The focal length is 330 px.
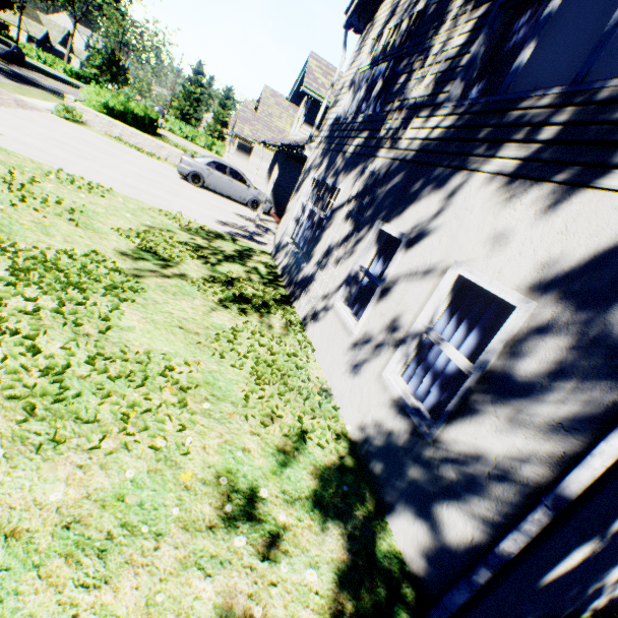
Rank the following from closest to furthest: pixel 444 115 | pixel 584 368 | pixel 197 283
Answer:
1. pixel 584 368
2. pixel 444 115
3. pixel 197 283

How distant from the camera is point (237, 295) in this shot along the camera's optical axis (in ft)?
22.0

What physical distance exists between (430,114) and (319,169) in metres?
4.38

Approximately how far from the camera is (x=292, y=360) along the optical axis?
526 cm

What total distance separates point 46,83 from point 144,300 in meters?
35.9

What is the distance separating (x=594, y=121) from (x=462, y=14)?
3572mm

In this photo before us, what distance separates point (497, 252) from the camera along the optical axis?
10.2ft

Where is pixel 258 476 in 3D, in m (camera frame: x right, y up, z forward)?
(-0.49, -1.62, 3.16)

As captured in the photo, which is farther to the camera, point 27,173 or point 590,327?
point 27,173

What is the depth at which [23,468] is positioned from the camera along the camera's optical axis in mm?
2371

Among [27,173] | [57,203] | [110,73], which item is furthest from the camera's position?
[110,73]

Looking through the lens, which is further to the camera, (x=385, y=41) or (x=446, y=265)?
(x=385, y=41)

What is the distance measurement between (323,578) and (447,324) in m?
2.70

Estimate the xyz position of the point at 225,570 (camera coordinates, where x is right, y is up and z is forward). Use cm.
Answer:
(-60, -188, 235)

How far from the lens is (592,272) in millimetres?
2347

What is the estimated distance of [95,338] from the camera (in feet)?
12.5

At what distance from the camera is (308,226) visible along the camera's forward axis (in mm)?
9087

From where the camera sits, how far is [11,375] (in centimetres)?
290

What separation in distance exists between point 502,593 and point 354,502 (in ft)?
4.54

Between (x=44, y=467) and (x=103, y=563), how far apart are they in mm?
857

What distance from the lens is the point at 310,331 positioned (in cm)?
635

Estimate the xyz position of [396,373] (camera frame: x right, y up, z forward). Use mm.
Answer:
(1071, -785, 3942)
